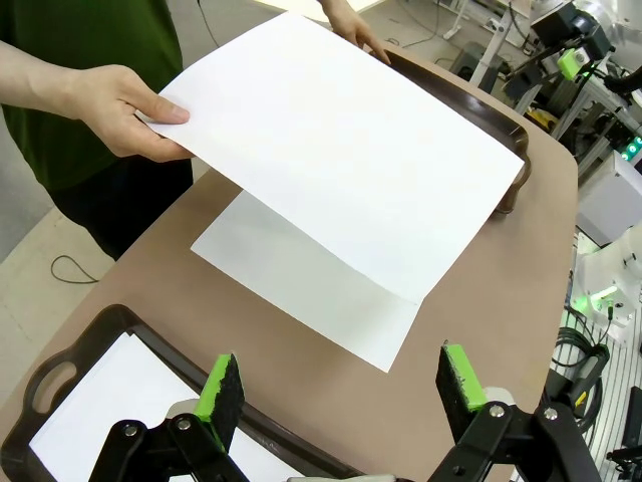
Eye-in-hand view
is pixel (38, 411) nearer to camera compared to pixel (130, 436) no
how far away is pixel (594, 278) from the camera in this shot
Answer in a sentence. In camera coordinates, pixel (594, 278) has a depth of 67cm.
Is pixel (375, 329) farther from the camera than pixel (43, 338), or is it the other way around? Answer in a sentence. Of pixel (375, 329) and pixel (43, 338), the one farther from the camera is pixel (43, 338).
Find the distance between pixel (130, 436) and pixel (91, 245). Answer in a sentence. The distance of pixel (130, 436) from pixel (91, 245) is about 158cm.
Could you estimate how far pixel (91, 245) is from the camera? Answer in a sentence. The range from the camera to pixel (91, 245) is 136cm.
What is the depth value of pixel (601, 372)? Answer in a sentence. Looking through the camera, pixel (601, 372) is about 57cm away.
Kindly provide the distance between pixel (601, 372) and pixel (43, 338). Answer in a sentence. The straight-line distance between pixel (601, 372) and pixel (43, 338) is 181cm.
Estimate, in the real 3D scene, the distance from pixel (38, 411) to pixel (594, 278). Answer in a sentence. Between pixel (38, 411) and pixel (594, 278), the distance is 105cm.
